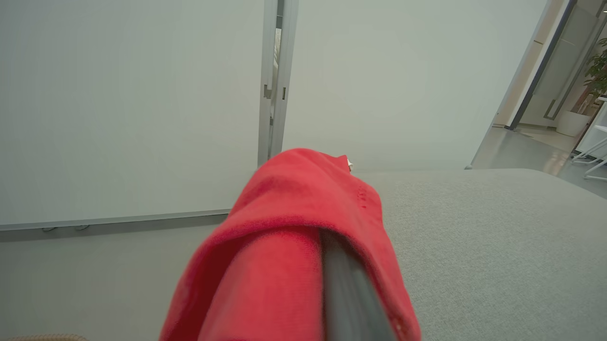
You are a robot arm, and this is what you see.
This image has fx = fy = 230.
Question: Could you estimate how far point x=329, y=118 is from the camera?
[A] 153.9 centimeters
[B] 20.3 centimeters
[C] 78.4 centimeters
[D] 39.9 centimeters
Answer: C

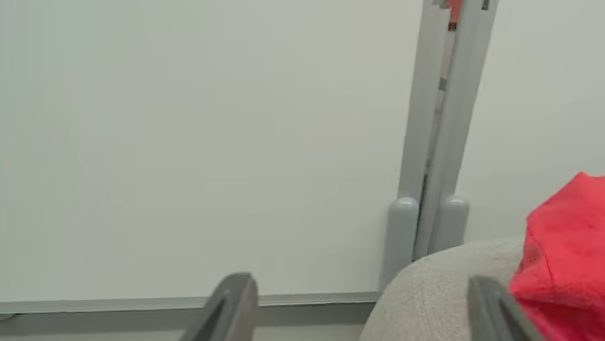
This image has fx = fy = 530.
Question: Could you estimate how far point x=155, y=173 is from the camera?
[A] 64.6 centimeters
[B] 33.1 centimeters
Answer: A

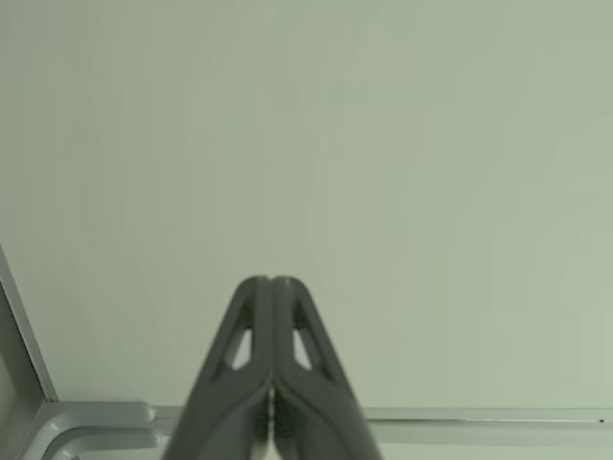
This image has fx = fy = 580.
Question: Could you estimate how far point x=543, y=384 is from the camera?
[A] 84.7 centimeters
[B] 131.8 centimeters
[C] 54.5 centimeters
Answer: A

